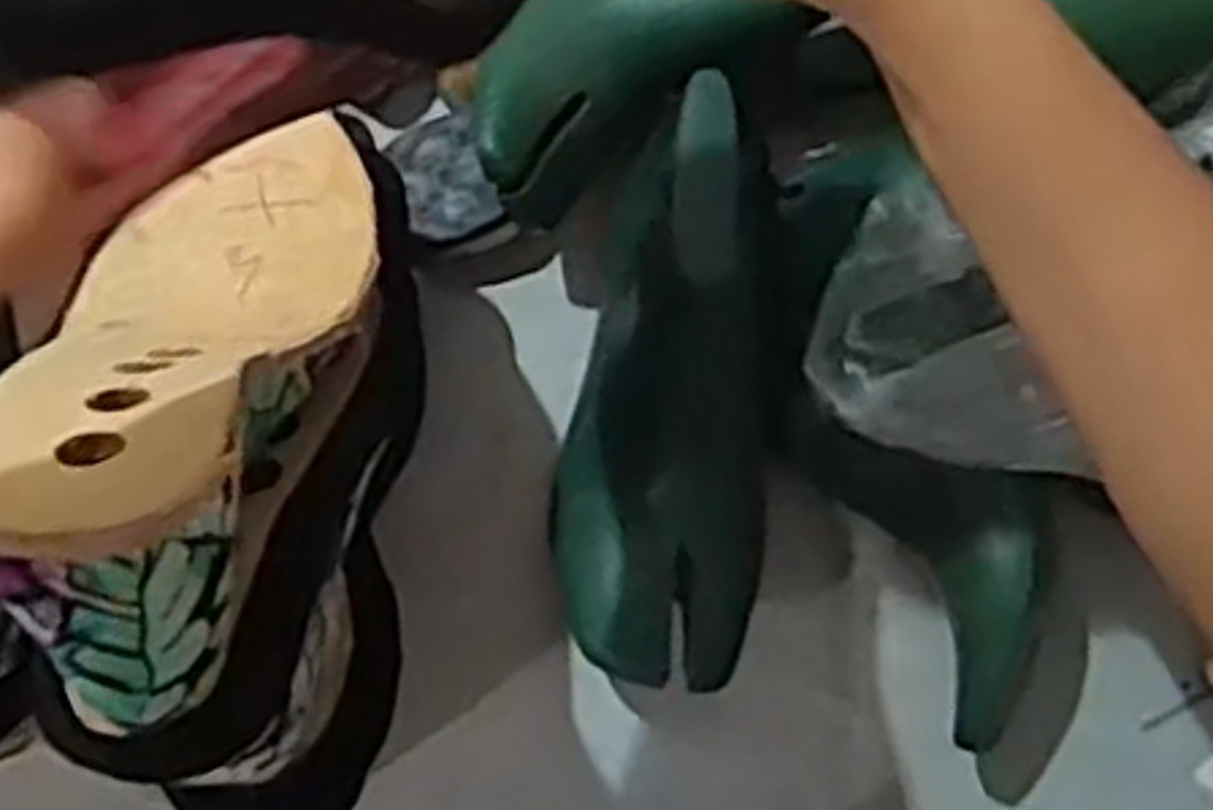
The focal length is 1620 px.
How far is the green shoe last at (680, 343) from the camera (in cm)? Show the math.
Opposite edges: (703, 69), (649, 688)
Physical size ≈ 22.6 cm
Size in the image = √((703 − 649)² + (688 − 69)²) = 621 px
Depth = focal length × physical size / size in the image = 1620 × 22.6 / 621 = 59.0 cm
